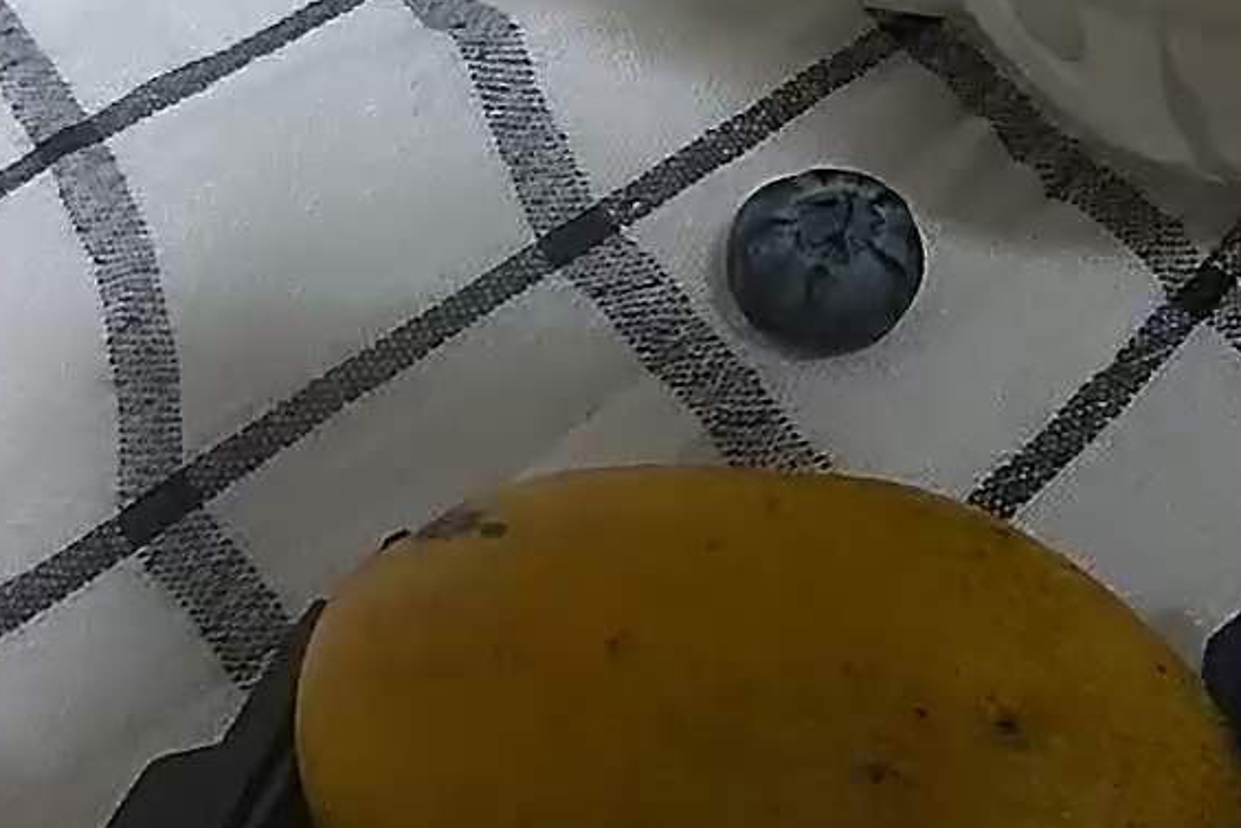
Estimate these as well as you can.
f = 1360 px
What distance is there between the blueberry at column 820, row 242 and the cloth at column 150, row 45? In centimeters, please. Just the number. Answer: 10.5
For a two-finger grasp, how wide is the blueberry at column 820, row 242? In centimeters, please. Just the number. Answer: 2.1
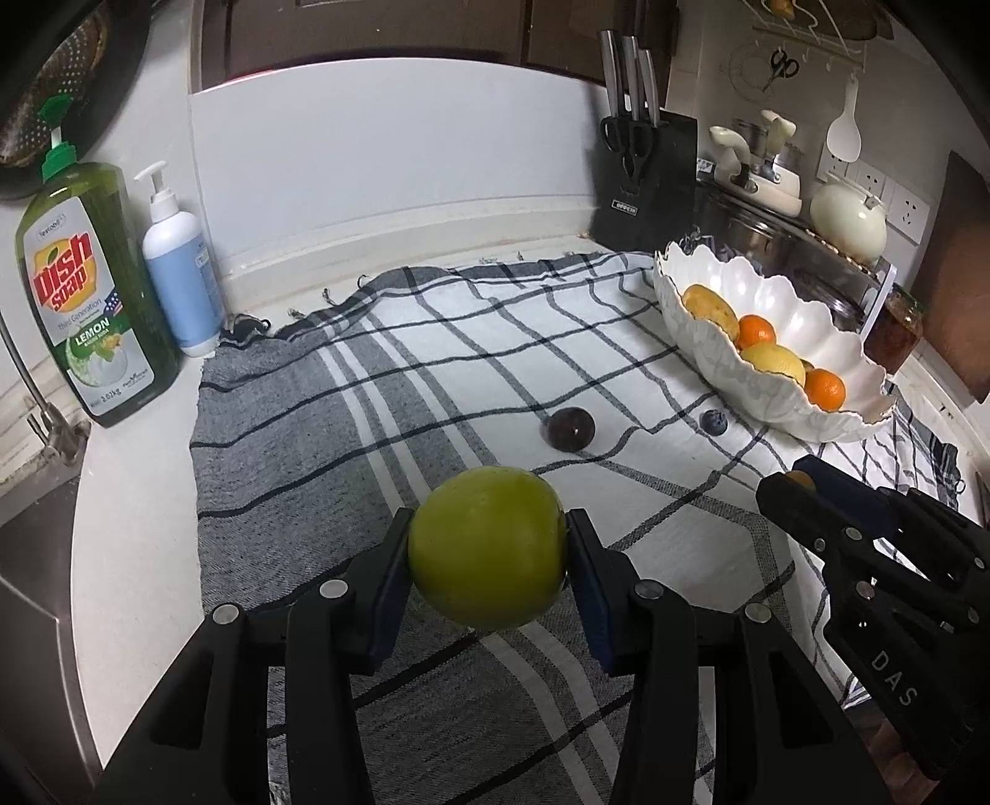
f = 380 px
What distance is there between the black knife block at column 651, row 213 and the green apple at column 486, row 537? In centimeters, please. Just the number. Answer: 50.9
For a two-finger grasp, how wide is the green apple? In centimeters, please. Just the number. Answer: 4.0
